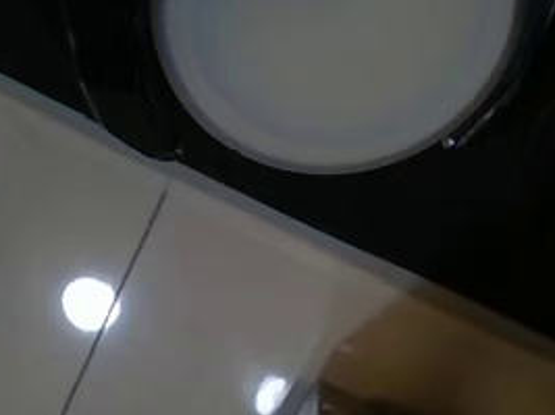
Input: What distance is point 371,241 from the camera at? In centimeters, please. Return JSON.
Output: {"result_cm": 79.9}
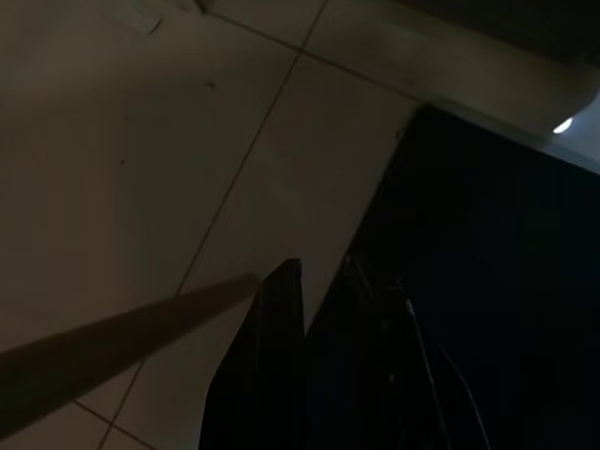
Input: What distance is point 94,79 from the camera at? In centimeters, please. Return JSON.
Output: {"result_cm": 84.5}
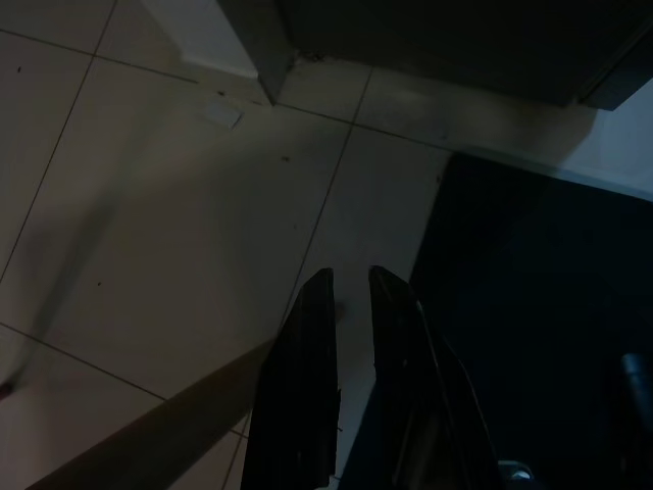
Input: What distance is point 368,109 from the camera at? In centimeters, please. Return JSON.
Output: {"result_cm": 83.2}
